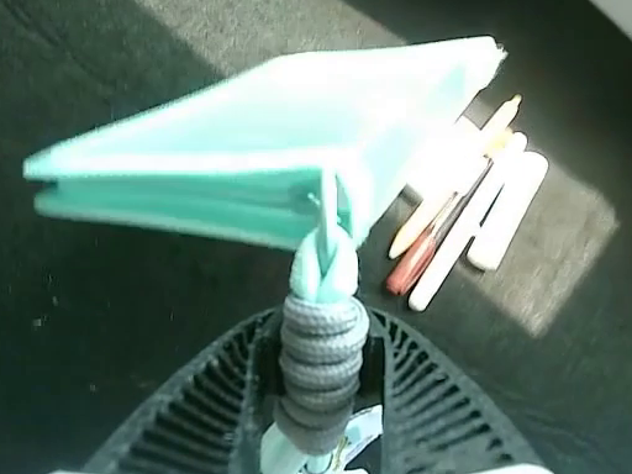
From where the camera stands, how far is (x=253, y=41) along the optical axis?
0.351 meters

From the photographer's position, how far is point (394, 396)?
3.89 inches

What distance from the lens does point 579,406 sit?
0.348 meters

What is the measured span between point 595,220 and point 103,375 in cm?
32.4

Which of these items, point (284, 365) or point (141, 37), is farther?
point (141, 37)

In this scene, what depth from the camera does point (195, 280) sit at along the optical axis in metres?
0.313

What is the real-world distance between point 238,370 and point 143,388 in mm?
208

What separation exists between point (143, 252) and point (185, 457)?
0.234 metres

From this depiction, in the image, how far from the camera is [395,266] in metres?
0.340

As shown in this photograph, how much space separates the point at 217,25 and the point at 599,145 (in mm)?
275

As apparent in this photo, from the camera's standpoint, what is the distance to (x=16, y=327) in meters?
0.287

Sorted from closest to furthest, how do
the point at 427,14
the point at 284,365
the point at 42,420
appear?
the point at 284,365, the point at 42,420, the point at 427,14

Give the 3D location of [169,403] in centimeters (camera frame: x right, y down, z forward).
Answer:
(-2.5, 2.8, 9.8)

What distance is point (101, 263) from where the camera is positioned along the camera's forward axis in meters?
0.301

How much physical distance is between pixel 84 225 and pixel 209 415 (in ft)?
0.763

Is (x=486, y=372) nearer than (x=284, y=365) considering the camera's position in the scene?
No

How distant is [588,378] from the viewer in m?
0.353

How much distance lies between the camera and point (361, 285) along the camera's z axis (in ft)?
1.091

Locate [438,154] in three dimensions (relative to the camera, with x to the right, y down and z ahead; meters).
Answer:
(0.080, -0.054, 0.362)

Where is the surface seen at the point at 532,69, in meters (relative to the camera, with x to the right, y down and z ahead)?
(0.155, -0.119, 0.393)

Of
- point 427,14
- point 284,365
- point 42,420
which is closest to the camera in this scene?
point 284,365

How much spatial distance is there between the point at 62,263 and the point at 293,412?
0.213m

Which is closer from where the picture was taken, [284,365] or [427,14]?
[284,365]
